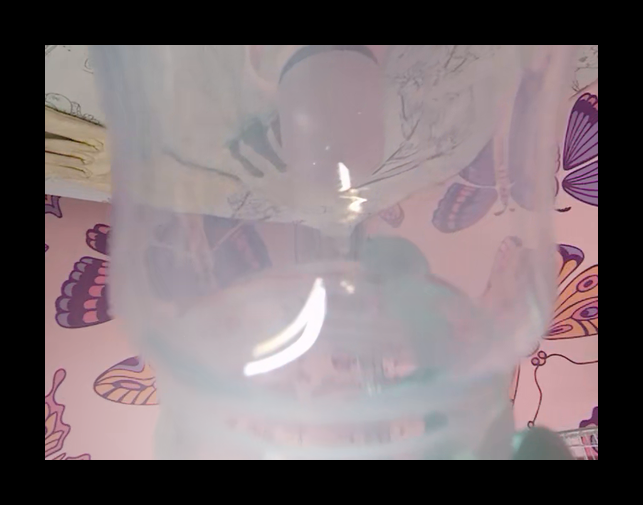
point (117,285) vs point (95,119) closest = point (95,119)
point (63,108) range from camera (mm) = 480
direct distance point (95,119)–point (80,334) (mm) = 286
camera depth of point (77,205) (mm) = 695
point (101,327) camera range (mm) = 670
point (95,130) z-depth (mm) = 514
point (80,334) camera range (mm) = 654
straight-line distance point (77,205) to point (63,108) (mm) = 243
